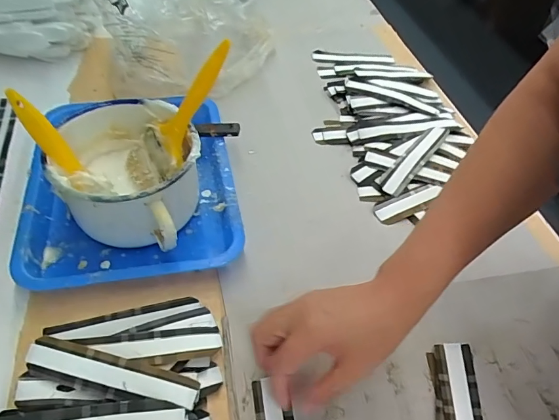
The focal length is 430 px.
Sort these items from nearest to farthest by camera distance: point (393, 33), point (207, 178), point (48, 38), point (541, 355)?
1. point (541, 355)
2. point (207, 178)
3. point (48, 38)
4. point (393, 33)

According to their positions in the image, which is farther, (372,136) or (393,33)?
(393,33)

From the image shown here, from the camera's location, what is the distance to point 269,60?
0.685m

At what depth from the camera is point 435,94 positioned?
0.642 meters

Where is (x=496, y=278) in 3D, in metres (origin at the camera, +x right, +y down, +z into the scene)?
(0.232, 0.073, 0.454)

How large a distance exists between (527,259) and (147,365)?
0.402 metres

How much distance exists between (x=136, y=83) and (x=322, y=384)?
445mm

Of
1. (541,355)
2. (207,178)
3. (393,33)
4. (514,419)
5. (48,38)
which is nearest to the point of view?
(514,419)

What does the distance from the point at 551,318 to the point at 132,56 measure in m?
0.582

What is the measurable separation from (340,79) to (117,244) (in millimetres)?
424

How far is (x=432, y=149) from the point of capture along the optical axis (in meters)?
0.553

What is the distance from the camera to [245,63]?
0.651 m

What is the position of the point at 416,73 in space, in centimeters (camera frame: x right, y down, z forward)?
(21.9, -21.7, 67.8)

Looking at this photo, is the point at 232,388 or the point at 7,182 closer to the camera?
the point at 232,388

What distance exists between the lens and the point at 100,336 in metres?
0.390

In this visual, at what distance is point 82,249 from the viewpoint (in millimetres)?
446

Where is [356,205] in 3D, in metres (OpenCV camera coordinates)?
(0.094, -0.006, 0.520)

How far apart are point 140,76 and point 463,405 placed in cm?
51.9

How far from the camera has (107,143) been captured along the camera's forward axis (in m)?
0.496

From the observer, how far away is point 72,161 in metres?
0.419

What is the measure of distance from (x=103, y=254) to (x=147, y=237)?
50 mm

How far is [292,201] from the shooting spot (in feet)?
1.726

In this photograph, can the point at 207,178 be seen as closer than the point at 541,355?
No
